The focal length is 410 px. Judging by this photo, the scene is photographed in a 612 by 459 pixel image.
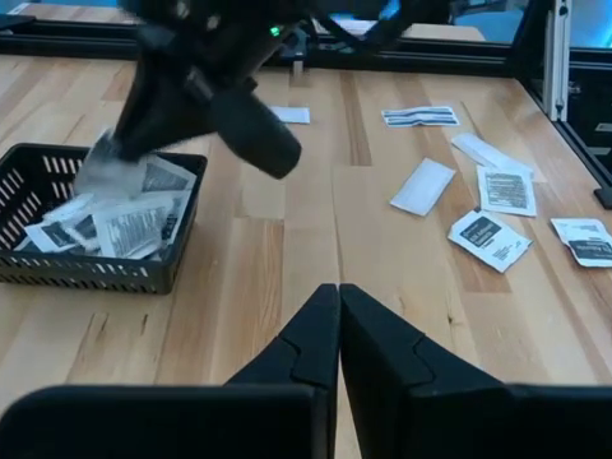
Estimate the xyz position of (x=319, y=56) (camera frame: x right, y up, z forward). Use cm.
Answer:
(1.8, 23.3, 55.9)

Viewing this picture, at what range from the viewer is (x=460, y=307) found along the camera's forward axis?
0.999 ft

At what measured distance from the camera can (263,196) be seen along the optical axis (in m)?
0.378

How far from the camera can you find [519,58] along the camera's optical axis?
56.3 cm

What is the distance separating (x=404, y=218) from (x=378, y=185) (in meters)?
0.049

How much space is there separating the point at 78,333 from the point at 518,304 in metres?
0.315

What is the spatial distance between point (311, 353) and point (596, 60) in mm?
705

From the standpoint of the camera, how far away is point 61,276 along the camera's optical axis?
0.906 feet

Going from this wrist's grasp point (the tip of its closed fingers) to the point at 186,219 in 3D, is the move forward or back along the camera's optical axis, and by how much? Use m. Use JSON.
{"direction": "forward", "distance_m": 0.175}

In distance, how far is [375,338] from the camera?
2.93 inches

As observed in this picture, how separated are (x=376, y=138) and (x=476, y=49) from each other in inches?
10.43

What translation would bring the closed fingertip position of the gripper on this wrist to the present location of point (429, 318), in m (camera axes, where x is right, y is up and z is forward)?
(0.079, -0.044, 0.187)

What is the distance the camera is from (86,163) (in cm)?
30.4

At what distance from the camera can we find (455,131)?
0.472m

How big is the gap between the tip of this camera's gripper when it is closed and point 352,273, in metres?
0.215

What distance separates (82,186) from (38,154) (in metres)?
0.054

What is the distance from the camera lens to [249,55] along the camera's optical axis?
0.268 meters

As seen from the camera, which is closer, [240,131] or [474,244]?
[240,131]

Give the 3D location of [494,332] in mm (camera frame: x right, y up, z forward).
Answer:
(133, -73, 292)

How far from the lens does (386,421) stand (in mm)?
67

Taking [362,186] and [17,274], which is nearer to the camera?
[17,274]

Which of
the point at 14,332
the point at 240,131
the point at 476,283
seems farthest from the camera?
the point at 476,283

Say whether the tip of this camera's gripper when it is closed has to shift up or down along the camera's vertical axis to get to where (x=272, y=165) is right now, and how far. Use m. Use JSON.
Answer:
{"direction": "up", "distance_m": 0.063}

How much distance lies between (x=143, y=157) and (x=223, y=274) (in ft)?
0.352

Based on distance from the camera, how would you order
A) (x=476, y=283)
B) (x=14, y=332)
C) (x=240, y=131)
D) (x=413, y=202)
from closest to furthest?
(x=240, y=131)
(x=14, y=332)
(x=476, y=283)
(x=413, y=202)

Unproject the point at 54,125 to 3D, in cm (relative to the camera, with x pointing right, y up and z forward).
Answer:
(-27.2, 11.2, 44.1)
